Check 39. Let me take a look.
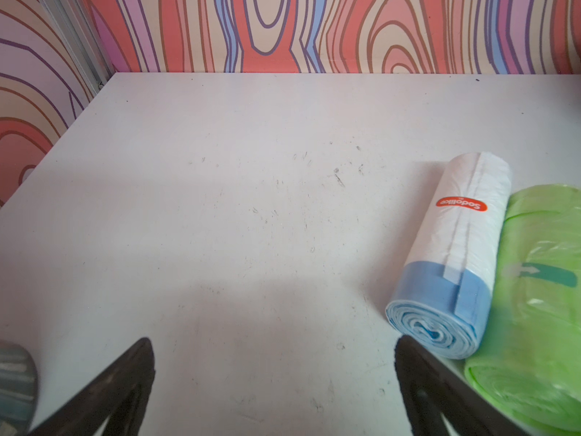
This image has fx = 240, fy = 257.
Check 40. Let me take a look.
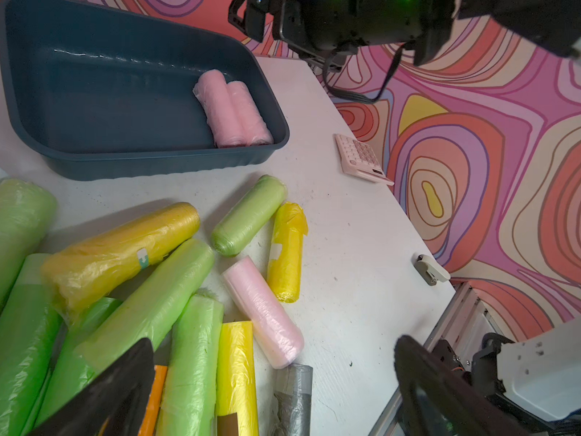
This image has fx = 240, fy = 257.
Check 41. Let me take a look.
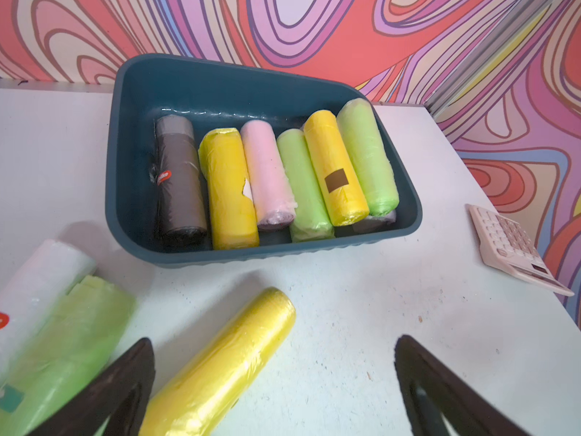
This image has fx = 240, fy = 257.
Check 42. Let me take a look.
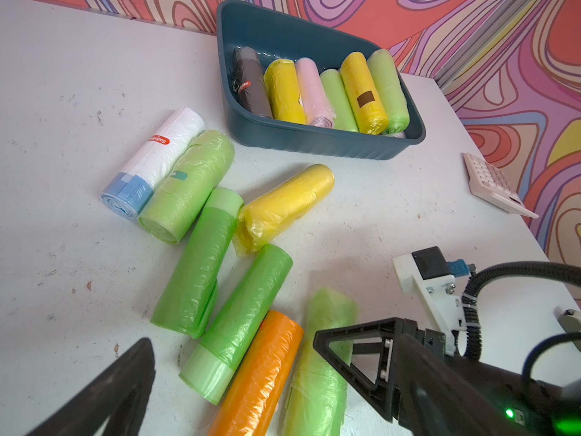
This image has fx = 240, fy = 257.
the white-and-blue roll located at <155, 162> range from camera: 0.26 m
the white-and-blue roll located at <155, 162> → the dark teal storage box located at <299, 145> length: 0.20 m
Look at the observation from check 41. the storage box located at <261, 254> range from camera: 0.22 m
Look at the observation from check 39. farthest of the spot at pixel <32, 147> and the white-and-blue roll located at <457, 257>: the spot at pixel <32, 147>
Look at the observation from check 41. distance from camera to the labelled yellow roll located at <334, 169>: 0.28 m
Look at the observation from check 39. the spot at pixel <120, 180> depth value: 0.22 m
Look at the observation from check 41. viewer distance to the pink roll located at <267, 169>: 0.29 m
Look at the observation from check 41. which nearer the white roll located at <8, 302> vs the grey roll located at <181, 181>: the white roll
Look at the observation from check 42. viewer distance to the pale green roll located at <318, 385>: 0.23 m
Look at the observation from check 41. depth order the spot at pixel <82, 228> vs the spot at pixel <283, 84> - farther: the spot at pixel <283, 84>
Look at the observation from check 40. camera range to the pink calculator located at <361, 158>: 0.60 m
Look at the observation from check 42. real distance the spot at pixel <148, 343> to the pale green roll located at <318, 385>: 0.19 m
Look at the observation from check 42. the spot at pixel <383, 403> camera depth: 0.19 m
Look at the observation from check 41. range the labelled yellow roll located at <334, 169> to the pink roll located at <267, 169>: 0.08 m
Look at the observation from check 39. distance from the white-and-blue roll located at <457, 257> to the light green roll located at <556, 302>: 0.04 m
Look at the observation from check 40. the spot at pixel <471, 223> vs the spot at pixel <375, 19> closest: the spot at pixel <375, 19>
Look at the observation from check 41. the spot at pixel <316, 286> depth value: 0.30 m
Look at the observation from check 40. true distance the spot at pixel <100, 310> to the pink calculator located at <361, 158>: 0.55 m
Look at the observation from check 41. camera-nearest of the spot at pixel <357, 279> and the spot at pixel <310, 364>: the spot at pixel <310, 364>
